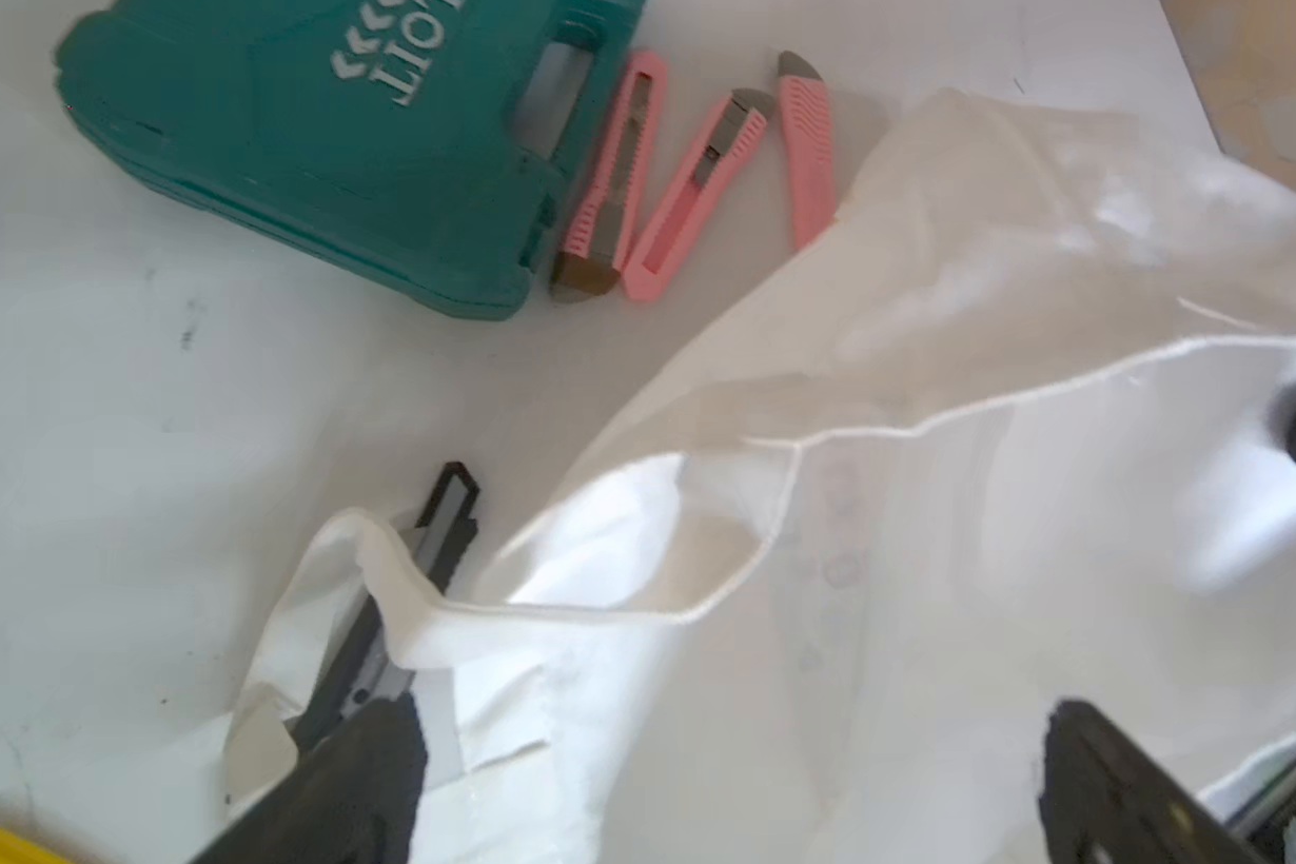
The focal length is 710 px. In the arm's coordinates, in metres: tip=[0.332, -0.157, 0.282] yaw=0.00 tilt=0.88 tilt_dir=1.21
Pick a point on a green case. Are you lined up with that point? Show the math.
Green case: pixel (302, 73)
Going straight down, the gripper lands at: (503, 637)
Gap right in the picture ≈ -0.112 m
Gap up in the picture ≈ 0.215 m
Picture right, in the arm's axes = (cos(yaw), sin(yaw)) = (cos(0.00), sin(0.00)) = (1.000, 0.000)
Picture up, in the arm's axes = (-sin(yaw), cos(yaw)) = (0.000, 1.000)
Move = gap right * picture right + gap up * picture up = -0.112 * (1.000, 0.000) + 0.215 * (0.000, 1.000) = (-0.112, 0.215) m
New position = tip + move = (0.332, -0.157) + (-0.112, 0.215) = (0.220, 0.058) m
Distance to move = sqrt((-0.112)^2 + 0.215^2) = 0.242 m
Lined up (within 0.02 m)? 0.242 >= 0.02, so no
